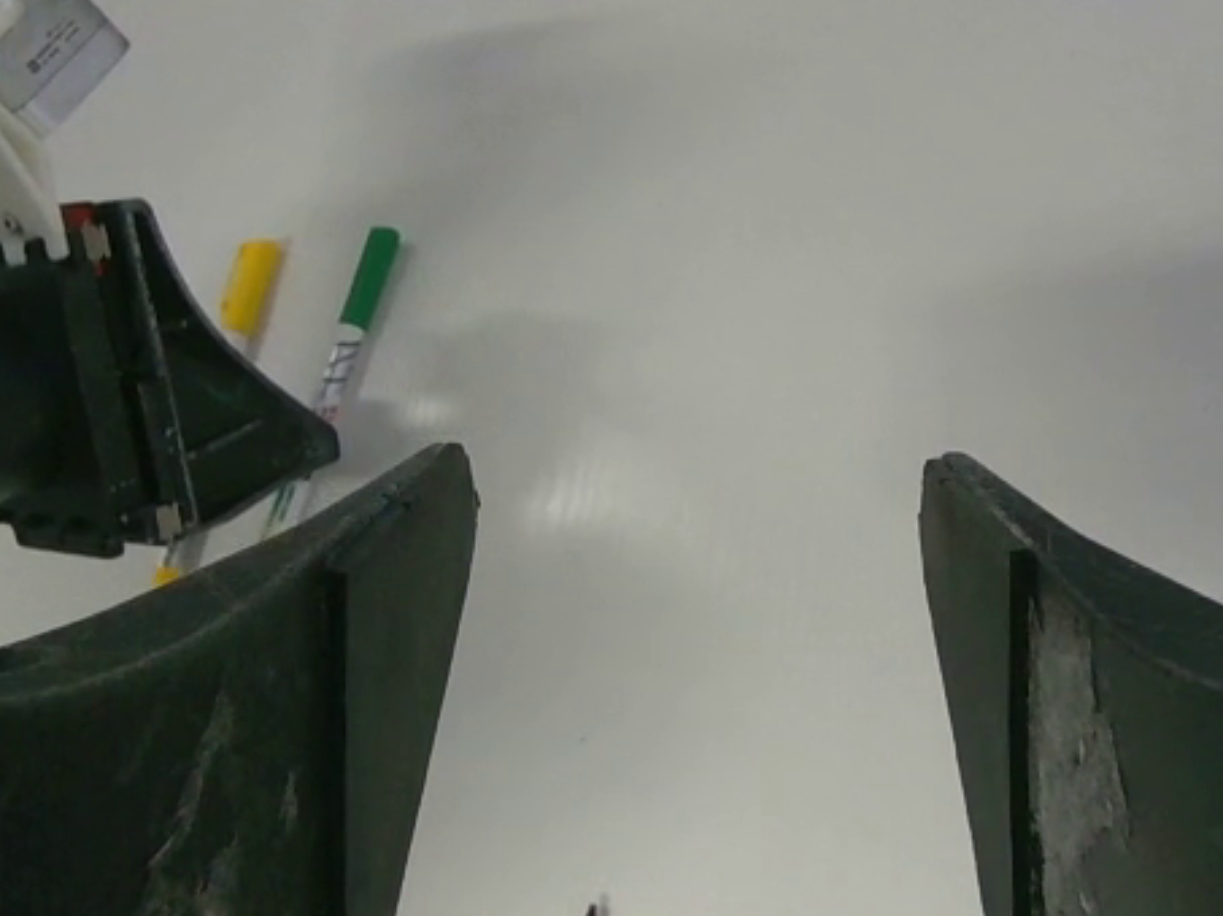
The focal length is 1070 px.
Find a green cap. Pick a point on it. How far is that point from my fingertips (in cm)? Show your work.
Where the fingertips would meet: pixel (716, 463), depth ~ 14.9 cm
Green cap: pixel (379, 255), depth ~ 41.3 cm
Ahead = object depth - fingertip depth = 41.3 - 14.9 = 26.4 cm
Right of the fingertips ~ -13.7 cm
Down from the fingertips ~ -5.1 cm
Straight-line distance = sqrt(ahead**2 + right**2 + down**2) = sqrt(26.4**2 + (-13.7)**2 + (-5.1)**2) = 30.2 cm
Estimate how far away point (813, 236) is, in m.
0.376
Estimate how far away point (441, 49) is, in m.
0.453
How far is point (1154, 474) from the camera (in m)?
0.318
